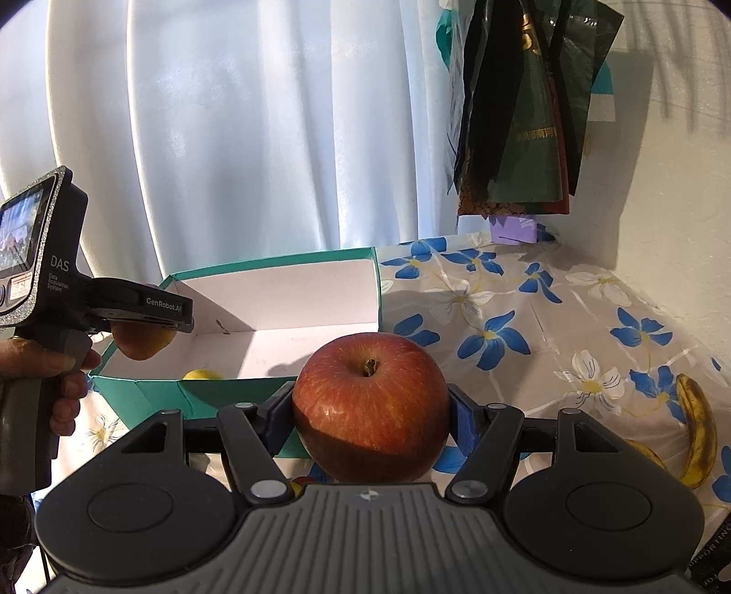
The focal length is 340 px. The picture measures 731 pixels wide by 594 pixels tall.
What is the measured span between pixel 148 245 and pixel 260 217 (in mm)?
215

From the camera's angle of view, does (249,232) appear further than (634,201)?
Yes

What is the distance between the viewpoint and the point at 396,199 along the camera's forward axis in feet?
1.949

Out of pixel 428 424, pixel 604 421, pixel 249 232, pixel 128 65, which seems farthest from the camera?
pixel 249 232

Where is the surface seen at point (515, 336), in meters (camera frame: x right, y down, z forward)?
(0.171, 0.033, 0.374)

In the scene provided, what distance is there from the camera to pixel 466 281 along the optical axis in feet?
1.660

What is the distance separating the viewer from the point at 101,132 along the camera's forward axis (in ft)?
1.204

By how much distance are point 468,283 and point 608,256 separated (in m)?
0.263

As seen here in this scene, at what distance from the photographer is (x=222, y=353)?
16.55 inches

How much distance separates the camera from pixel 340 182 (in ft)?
1.850

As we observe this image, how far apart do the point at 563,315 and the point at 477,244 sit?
0.775 feet

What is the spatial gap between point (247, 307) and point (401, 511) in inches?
16.55

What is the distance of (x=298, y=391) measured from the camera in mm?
114

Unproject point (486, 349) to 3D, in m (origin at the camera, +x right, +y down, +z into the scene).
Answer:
(0.129, 0.046, 0.362)

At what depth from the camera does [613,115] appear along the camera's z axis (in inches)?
12.47

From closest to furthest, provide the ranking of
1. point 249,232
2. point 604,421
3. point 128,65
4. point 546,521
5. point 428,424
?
point 546,521
point 428,424
point 604,421
point 128,65
point 249,232

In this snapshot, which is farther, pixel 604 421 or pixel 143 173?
pixel 143 173

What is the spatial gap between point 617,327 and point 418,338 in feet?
0.910

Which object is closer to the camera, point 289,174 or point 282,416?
point 282,416

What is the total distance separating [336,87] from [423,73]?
14.8 cm

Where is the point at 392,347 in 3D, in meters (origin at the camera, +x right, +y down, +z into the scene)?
(0.008, 0.014, 0.121)

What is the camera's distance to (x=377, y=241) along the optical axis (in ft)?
2.102

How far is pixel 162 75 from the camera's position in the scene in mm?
358
